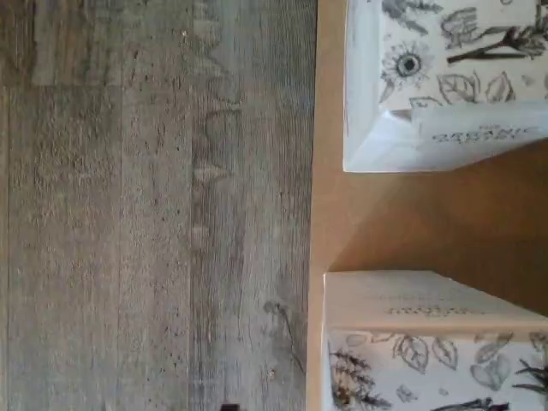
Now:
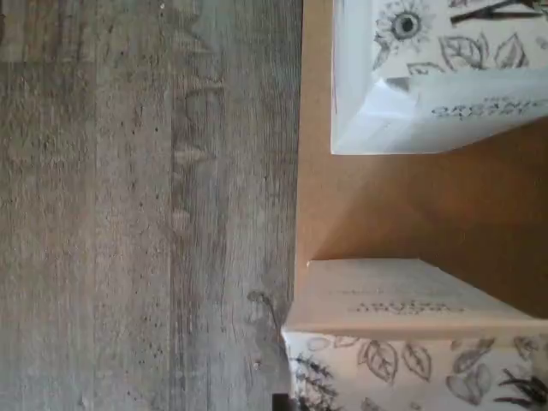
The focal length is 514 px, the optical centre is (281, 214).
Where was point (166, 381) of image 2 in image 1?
[185, 389]
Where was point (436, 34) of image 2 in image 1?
[434, 72]
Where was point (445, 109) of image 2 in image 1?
[445, 135]
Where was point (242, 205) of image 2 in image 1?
[259, 219]
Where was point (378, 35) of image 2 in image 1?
[383, 73]
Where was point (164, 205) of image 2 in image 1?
[185, 219]
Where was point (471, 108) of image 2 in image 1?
[467, 134]
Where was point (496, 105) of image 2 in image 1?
[490, 132]
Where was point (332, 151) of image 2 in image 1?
[345, 169]
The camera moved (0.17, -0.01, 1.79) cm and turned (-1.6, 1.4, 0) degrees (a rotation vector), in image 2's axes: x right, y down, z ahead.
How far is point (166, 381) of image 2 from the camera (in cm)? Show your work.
Same point in image 1: (185, 389)
Lens distortion: small
Corrected for the turn = (185, 389) rotated by (1.6, -1.4, 0) degrees = (173, 374)
Disparity in x = 173 - 166 = 7 px, too small to triangulate
Estimated depth ≈ 38.2 cm
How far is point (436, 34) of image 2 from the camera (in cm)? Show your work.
Same point in image 1: (434, 72)
Lens distortion: small
Corrected for the turn = (434, 72) rotated by (1.6, -1.4, 0) degrees = (422, 57)
Disparity in y = 57 - 34 = 23 px
Pixels from centre = 57 - 214 = -157 px
Depth = (focal length * move down - pixels from centre * move ahead) / disparity = (514 * (-0.01) - (-157) * 1.79) / 23 = (-5.14 - (-281.03)) / 23 = 275.89 / 23 = 12.0 cm
